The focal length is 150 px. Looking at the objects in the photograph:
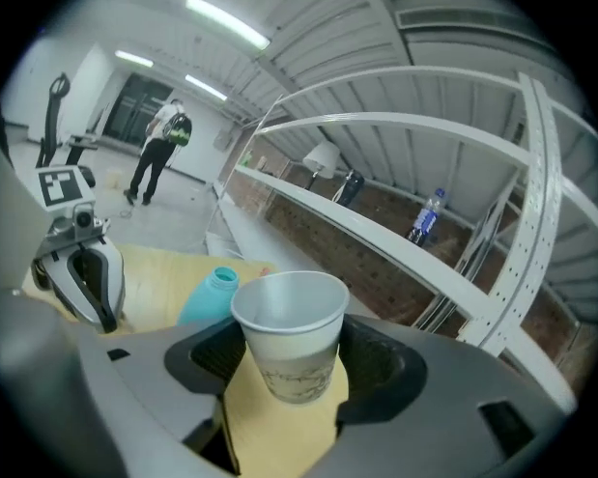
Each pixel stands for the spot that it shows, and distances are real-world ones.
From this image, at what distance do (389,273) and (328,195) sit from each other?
862 millimetres

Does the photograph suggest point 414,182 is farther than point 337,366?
Yes

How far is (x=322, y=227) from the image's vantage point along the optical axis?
1.285 metres

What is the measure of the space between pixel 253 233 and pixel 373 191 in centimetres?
99.1

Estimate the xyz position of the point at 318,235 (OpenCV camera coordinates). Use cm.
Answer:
(17.1, -3.4, 129.6)

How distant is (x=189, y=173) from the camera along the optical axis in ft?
14.522

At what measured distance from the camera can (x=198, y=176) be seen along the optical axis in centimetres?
468.0

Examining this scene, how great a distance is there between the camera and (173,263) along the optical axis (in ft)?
0.853

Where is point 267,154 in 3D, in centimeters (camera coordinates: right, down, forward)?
(-59.1, -161.4, 252.7)

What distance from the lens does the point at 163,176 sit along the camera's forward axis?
313.0 centimetres

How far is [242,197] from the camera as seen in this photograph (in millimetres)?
2741

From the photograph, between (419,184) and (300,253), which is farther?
(300,253)

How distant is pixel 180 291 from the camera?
21.3 cm

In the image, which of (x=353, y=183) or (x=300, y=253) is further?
(x=300, y=253)

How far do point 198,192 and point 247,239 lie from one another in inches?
149.56

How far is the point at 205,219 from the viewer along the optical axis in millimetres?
2380

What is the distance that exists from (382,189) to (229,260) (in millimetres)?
1102

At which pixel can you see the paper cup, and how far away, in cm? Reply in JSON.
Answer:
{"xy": [290, 318], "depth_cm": 10.3}
